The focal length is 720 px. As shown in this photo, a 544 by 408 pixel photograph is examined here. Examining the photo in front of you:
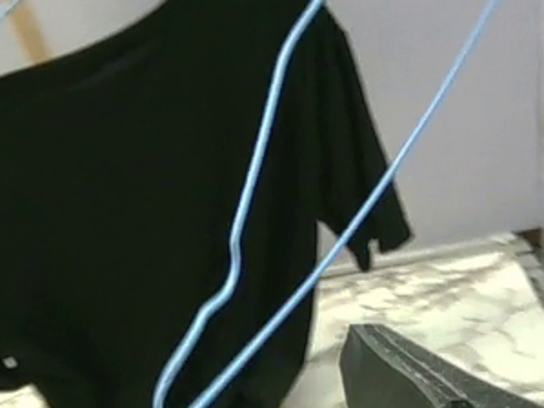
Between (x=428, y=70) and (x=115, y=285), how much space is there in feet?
1.39

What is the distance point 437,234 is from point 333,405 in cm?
29.0

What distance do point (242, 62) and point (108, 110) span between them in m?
0.12

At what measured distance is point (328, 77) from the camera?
2.041ft

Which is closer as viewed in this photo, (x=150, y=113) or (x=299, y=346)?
(x=150, y=113)

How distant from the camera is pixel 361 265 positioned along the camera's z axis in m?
0.75

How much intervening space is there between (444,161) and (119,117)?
0.46 m

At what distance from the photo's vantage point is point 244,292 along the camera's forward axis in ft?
2.27

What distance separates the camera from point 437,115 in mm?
861

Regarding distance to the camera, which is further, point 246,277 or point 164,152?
point 246,277

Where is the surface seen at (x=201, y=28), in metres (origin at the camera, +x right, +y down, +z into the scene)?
(-0.057, -0.137, 0.568)

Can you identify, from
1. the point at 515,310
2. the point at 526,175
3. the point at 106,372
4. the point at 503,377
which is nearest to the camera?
the point at 106,372

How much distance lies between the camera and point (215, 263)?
67.0 cm

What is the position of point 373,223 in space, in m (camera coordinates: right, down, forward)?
(0.094, 0.019, 0.700)

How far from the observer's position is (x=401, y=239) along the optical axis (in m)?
0.71

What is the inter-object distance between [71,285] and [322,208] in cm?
24.1

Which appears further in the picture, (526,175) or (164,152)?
(526,175)

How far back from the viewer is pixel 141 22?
0.55 m

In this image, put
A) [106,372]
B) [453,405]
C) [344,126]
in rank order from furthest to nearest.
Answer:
[106,372]
[344,126]
[453,405]

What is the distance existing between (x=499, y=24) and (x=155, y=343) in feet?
1.61

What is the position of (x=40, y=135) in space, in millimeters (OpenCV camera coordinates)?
(-185, -55, 558)

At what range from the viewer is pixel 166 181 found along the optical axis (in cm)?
61.6

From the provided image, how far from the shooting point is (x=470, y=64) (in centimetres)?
83.1
